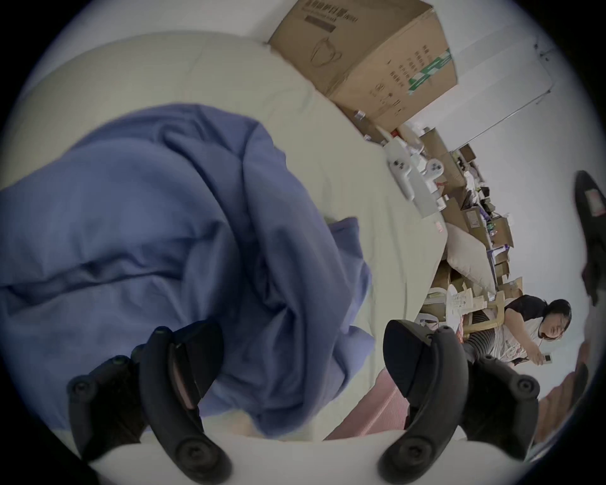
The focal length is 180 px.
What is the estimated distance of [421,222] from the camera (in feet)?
1.47

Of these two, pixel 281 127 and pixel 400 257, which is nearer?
pixel 281 127

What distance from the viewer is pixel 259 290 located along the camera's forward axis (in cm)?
13.1

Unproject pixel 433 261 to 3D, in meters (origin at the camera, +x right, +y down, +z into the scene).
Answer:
(0.357, 0.051, 0.409)

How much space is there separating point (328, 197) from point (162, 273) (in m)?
0.21

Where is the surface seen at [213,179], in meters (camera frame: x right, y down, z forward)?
(-0.073, -0.052, 0.129)

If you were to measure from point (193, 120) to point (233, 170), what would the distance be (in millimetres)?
96

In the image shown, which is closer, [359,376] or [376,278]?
[359,376]

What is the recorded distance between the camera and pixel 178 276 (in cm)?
11.1

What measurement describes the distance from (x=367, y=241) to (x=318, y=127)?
0.24 metres

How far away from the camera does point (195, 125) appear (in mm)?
144

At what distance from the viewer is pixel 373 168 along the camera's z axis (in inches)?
14.81

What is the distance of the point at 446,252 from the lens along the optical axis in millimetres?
769

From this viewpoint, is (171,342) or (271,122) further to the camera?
(271,122)

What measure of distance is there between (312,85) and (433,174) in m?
0.51

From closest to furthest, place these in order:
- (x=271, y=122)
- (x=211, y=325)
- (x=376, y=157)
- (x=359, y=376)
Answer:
1. (x=211, y=325)
2. (x=359, y=376)
3. (x=271, y=122)
4. (x=376, y=157)

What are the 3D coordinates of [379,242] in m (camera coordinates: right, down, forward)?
(0.122, -0.001, 0.271)

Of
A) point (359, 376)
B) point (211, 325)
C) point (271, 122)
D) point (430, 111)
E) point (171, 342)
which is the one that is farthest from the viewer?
point (430, 111)

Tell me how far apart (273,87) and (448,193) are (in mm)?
1389

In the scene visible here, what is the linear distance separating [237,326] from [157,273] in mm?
72

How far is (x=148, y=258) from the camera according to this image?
10.1 centimetres

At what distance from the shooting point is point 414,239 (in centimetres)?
36.9

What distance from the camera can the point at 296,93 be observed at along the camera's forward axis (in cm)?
32.3
